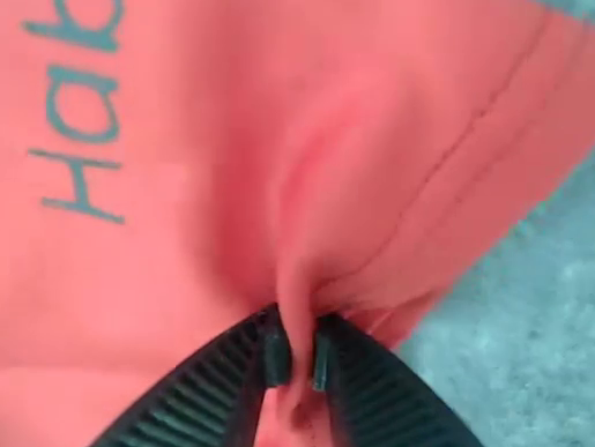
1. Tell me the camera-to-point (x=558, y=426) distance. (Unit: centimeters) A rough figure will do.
Approx. 13 centimeters
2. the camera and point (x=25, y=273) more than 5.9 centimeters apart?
Yes
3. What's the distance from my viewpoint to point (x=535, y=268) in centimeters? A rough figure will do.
Approx. 11 centimeters
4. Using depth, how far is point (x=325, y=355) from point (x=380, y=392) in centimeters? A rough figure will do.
Approx. 2 centimeters
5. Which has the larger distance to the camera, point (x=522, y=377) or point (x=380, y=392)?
Point (x=522, y=377)
